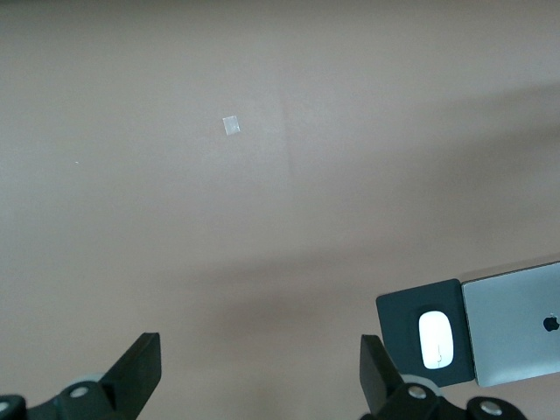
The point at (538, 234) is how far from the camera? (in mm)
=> 626
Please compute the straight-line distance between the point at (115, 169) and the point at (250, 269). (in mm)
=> 296
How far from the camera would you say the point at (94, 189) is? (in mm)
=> 596
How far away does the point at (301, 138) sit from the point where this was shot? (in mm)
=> 598
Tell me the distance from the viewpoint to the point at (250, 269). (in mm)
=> 617
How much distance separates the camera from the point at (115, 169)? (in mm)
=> 594
